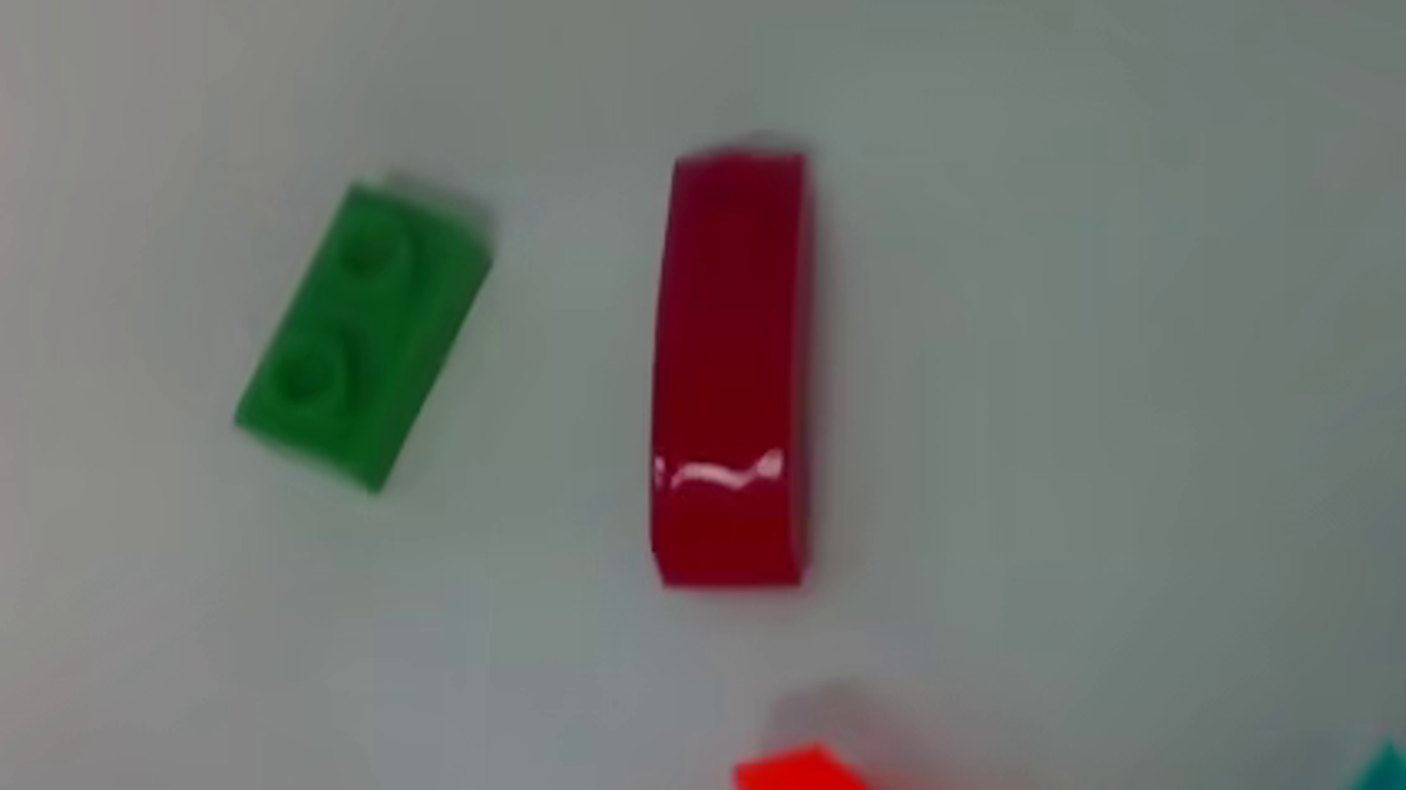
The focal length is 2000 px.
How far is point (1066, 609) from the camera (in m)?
0.219
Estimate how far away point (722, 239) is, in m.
0.222
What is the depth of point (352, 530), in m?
0.230
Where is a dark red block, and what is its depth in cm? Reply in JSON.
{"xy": [736, 368], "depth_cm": 21.7}
